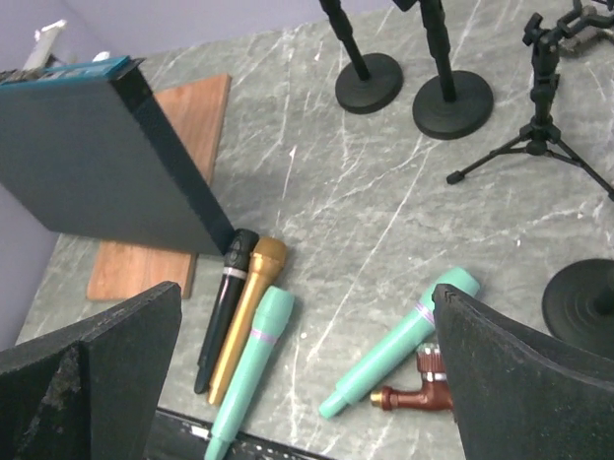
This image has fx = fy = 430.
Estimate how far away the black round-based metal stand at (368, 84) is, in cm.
64.8
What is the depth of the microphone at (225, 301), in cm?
58.7
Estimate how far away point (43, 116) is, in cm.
53.1
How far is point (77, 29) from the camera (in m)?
0.92
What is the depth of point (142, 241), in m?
0.70
